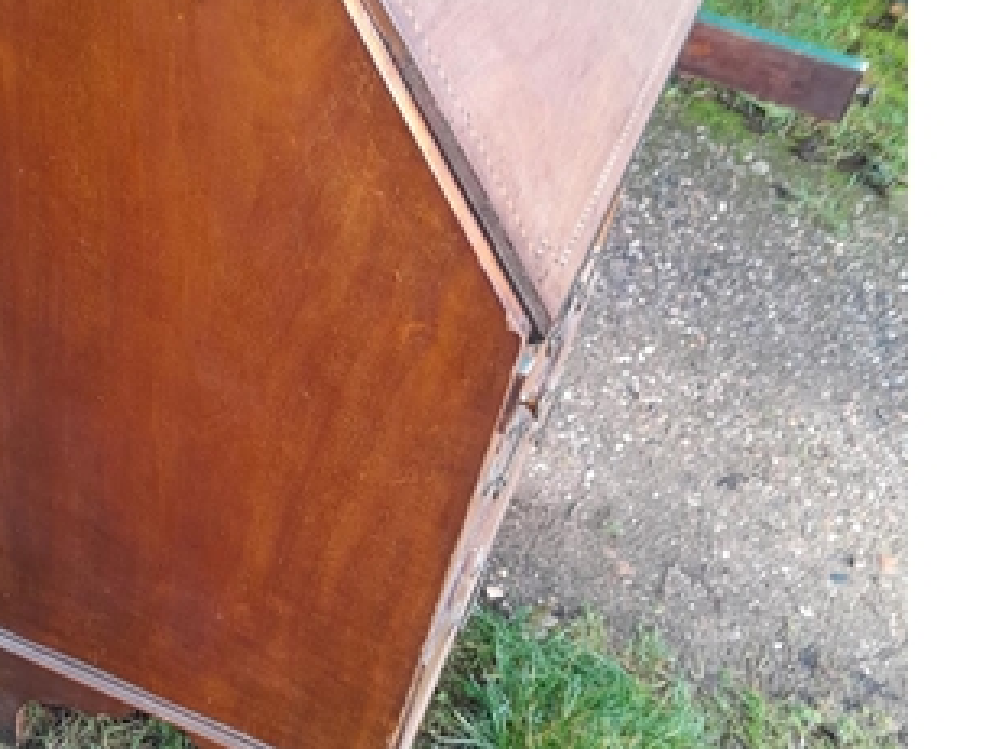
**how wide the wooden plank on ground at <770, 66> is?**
Roughly 0.10 meters

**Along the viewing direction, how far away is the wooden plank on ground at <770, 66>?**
Roughly 2.72 meters

